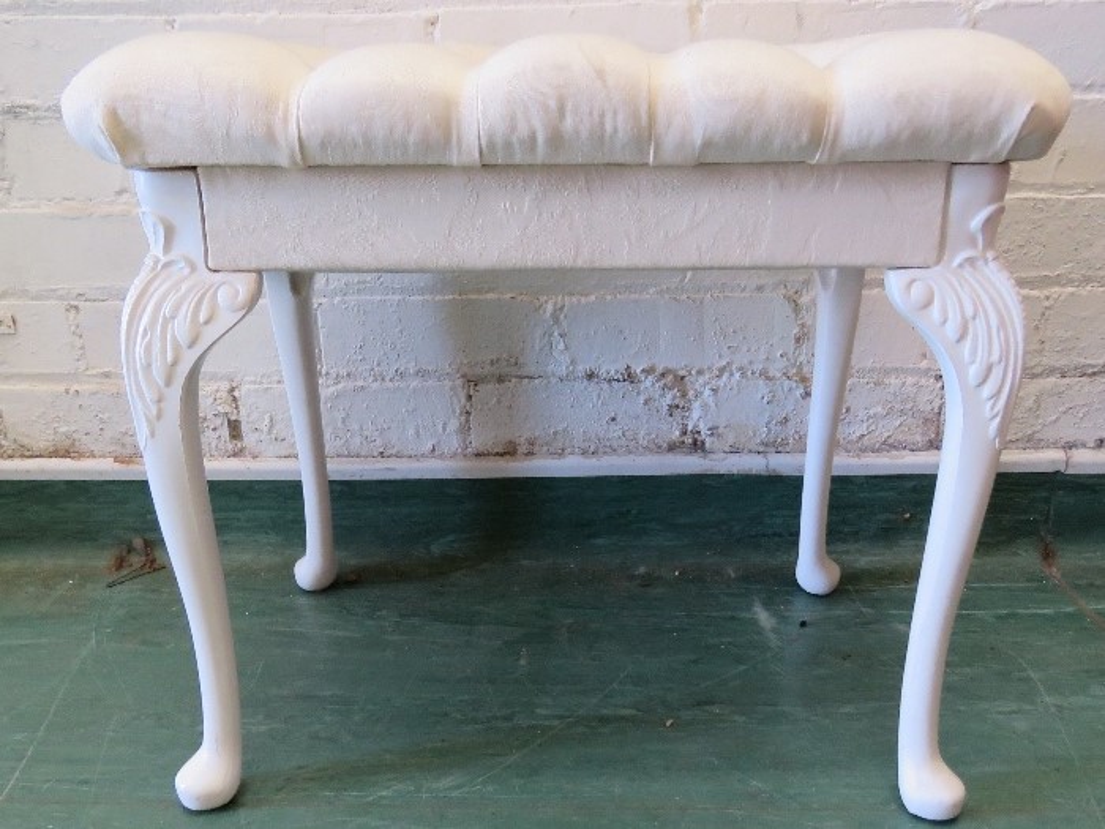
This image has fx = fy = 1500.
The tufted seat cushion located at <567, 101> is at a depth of 0.763 meters.
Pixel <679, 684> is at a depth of 1.067 meters.
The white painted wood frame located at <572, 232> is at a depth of 0.809 meters.
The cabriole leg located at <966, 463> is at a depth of 0.854 meters.
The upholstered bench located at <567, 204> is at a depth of 0.804 meters.
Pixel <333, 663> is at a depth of 1.103 meters.
